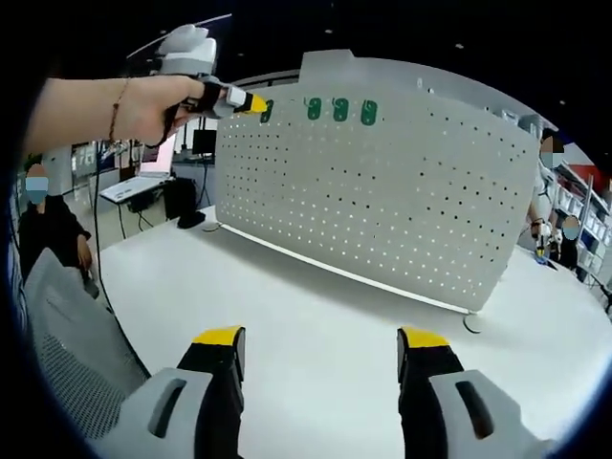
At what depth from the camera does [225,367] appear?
2.51 inches

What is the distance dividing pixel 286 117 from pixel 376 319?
410mm

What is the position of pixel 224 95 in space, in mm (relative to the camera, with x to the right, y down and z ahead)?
(-116, -173, 186)

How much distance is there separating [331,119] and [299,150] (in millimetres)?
87

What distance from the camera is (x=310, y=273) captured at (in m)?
0.41

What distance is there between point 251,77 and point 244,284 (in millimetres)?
4502

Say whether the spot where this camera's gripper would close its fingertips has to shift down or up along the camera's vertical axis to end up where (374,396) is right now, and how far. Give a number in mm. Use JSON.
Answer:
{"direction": "down", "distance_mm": 139}

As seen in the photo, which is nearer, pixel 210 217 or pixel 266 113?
pixel 266 113

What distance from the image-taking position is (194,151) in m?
2.26

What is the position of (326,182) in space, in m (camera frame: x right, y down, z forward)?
(0.016, -0.097, 0.362)

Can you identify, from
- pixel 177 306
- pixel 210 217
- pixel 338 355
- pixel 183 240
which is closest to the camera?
pixel 338 355

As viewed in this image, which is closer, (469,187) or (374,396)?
(374,396)

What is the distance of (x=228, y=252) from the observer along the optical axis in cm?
43.1

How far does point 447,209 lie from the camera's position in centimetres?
28.2

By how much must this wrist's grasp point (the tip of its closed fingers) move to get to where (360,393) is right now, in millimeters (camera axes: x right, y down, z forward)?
(39, 134, 56)

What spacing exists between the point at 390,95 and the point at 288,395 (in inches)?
17.54

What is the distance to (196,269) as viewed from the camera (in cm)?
35.6

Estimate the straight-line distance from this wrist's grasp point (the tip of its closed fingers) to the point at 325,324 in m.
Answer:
0.18

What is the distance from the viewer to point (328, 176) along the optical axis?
35.7cm

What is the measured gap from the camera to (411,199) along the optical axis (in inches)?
12.00

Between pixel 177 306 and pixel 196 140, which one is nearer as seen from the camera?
pixel 177 306

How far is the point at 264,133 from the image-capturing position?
38.5 centimetres

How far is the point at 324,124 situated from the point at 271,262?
29.7 centimetres

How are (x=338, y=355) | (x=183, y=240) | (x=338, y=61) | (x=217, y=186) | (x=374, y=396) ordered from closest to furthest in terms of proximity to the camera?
1. (x=374, y=396)
2. (x=338, y=355)
3. (x=183, y=240)
4. (x=217, y=186)
5. (x=338, y=61)

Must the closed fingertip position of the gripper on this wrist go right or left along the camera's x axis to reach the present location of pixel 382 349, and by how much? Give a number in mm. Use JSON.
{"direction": "right", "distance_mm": 81}

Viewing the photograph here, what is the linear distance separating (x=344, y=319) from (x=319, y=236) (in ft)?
0.57

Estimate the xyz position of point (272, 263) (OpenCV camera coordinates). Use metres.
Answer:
(-0.098, 0.061, 0.421)
